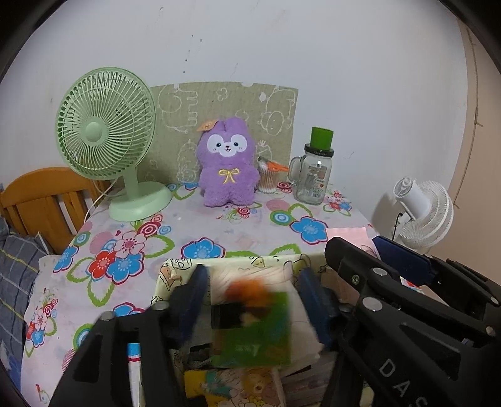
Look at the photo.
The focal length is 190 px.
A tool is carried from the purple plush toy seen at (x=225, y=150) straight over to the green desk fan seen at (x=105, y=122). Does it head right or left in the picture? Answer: Left.
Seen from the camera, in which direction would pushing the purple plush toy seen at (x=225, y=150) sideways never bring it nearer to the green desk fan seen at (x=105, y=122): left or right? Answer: Right.
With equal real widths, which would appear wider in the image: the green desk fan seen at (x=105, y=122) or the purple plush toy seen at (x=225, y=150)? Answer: The green desk fan.
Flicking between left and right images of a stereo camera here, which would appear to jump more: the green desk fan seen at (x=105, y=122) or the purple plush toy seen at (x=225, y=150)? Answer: The green desk fan.
